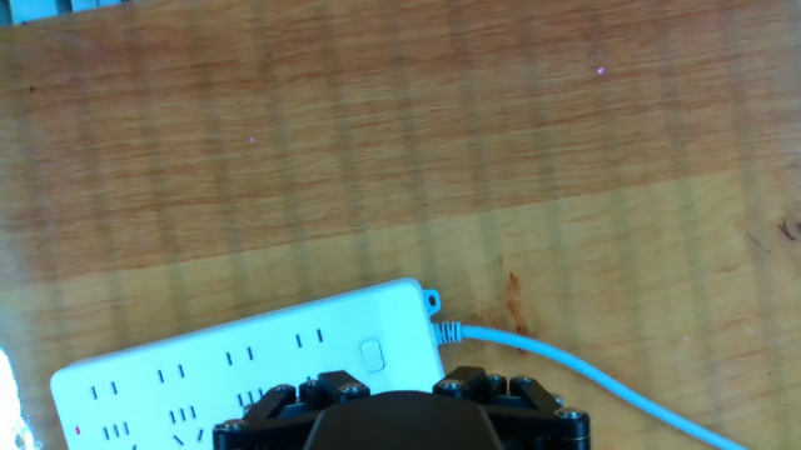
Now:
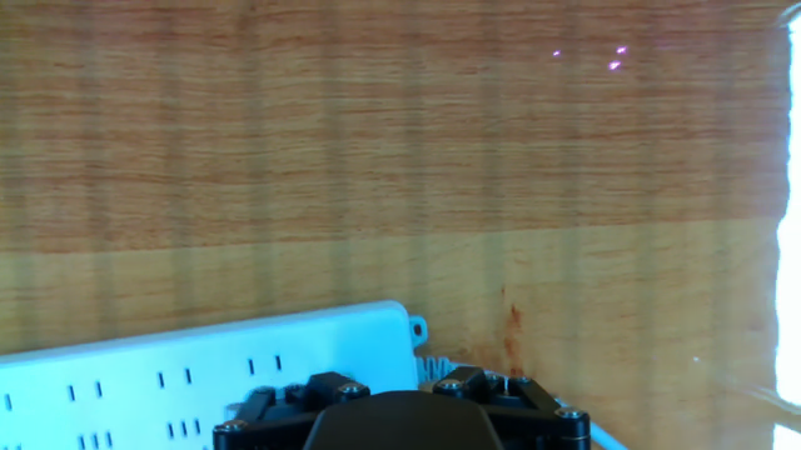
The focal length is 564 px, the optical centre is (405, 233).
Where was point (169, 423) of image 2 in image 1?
[238, 394]
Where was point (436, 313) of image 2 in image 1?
[446, 284]
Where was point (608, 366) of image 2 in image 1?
[600, 316]
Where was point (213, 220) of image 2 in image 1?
[256, 228]
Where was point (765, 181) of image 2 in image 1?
[717, 140]
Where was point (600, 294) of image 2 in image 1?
[584, 254]
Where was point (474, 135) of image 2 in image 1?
[459, 133]
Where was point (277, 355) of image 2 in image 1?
[318, 329]
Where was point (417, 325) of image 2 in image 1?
[431, 297]
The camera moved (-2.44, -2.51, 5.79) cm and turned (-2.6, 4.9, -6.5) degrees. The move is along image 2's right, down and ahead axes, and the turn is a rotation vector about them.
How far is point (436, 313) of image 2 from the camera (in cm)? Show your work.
Same point in image 1: (446, 284)
Lens distortion: small
With the camera's turn undone = (446, 284) rotated by (2.6, -4.9, 6.5) degrees = (393, 260)
Parallax in y = 260 − 313 = -53 px
Pixels from centre = 260 − 233 = 27 px
Depth = (focal length × move down − pixels from centre × move ahead) ÷ parallax = (564 × (-2.51) − 27 × 5.79) ÷ (-53) = (-1415.64 − 156.33) ÷ (-53) = -1571.97 ÷ (-53) = 29.7 cm
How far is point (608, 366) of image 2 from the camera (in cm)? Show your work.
Same point in image 1: (600, 316)
Lens distortion: small
With the camera's turn undone = (600, 316) rotated by (2.6, -4.9, 6.5) degrees = (538, 306)
Parallax in x = 538 − 608 = -70 px
Pixels from centre = 538 − 405 = 133 px
Depth = (focal length × move right − pixels from centre × move ahead) ÷ parallax = (564 × (-2.44) − 133 × 5.79) ÷ (-70) = (-1376.16 − 770.07) ÷ (-70) = -2146.23 ÷ (-70) = 30.7 cm
